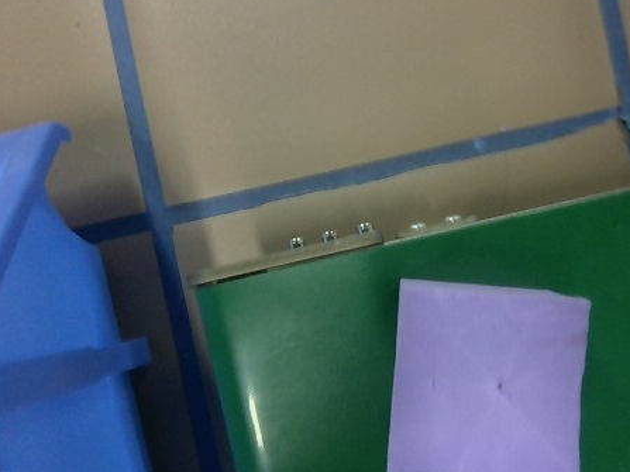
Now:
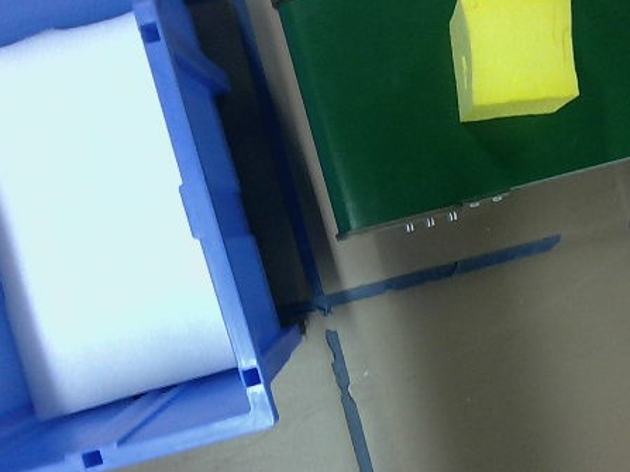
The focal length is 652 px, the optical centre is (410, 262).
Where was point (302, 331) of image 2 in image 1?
out of view
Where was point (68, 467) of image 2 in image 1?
out of view
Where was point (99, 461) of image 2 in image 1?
out of view
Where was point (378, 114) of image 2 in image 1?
[338, 462]
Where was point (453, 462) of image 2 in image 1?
out of view
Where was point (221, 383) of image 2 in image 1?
out of view
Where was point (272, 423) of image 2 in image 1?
out of view
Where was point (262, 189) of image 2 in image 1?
out of view
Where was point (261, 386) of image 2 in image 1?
out of view
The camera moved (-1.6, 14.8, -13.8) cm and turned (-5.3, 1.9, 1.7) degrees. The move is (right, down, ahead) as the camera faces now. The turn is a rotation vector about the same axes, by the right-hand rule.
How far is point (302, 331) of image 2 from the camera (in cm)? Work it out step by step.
Same point in image 1: out of view, so can't triangulate
Depth by eye ≈ 48.4 cm
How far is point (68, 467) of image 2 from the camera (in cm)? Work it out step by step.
Same point in image 1: out of view, so can't triangulate
Depth by eye ≈ 34.5 cm
